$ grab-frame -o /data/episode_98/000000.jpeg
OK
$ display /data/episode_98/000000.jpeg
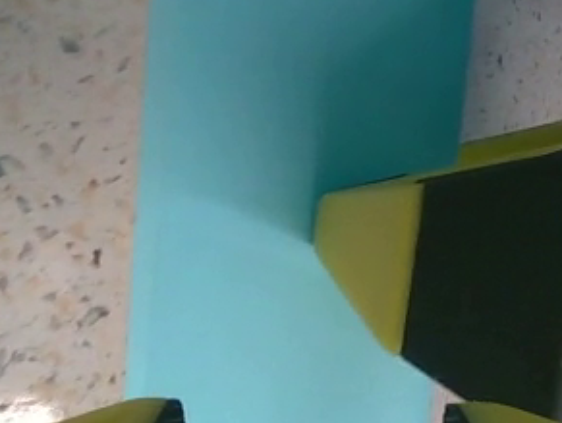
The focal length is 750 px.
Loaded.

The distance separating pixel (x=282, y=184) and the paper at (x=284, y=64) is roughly 2.9 cm.
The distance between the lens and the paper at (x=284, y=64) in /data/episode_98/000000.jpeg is 18.0 cm.
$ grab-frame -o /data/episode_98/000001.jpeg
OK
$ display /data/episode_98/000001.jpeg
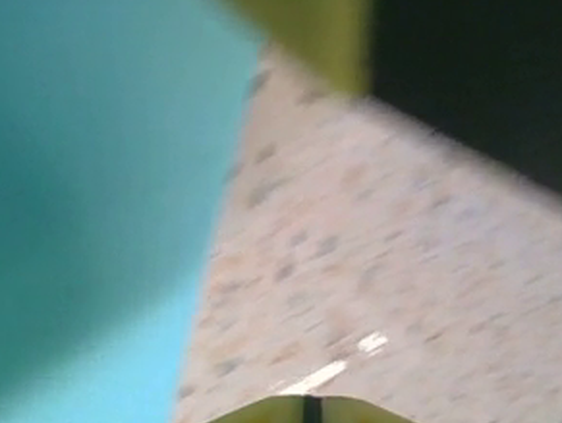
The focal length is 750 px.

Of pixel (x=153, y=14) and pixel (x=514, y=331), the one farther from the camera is pixel (x=514, y=331).
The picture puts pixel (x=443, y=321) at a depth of 16.9 cm.
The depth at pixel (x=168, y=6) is 9.9 cm.
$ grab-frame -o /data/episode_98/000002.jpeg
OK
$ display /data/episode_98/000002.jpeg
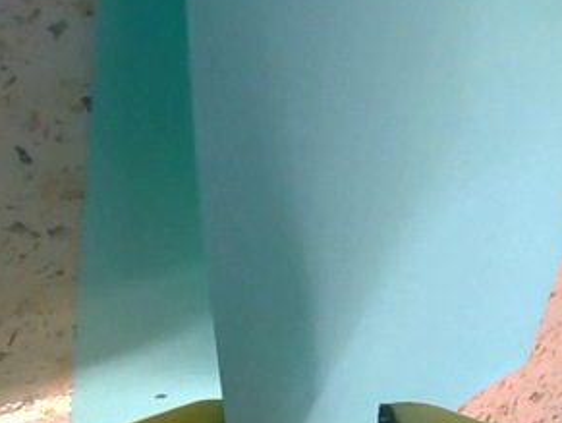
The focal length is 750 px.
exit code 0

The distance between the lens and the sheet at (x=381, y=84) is 10.1 cm.
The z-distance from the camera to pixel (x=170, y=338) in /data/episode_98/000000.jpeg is 17.1 cm.
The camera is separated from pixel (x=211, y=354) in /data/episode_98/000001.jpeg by 12.6 cm.
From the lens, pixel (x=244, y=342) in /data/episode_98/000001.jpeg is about 13.0 cm away.
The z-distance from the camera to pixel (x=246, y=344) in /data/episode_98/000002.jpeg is 11.2 cm.
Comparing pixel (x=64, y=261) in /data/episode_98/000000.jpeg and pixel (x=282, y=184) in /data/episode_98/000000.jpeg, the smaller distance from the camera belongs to pixel (x=64, y=261) in /data/episode_98/000000.jpeg.
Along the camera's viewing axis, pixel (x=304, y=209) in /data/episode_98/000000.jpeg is 18.8 cm out.
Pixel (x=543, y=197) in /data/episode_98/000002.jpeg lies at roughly 13.8 cm from the camera.
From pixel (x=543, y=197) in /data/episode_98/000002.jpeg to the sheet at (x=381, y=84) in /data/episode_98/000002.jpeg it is 5.2 cm.
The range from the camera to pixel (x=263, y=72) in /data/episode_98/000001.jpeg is 11.3 cm.
